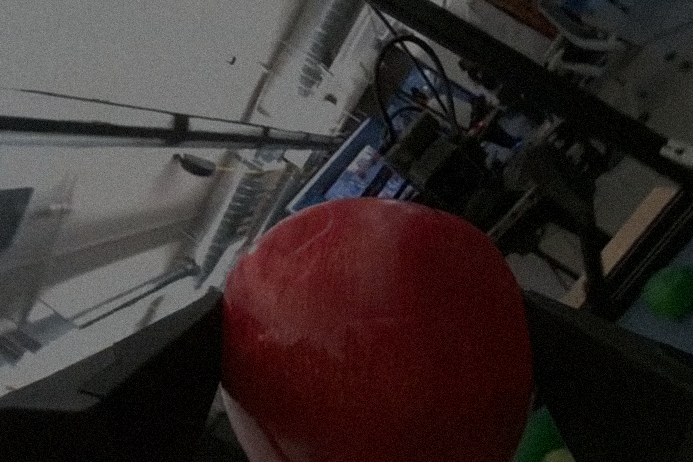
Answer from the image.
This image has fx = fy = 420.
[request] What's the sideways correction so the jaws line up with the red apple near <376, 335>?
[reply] 0.3 cm to the left.
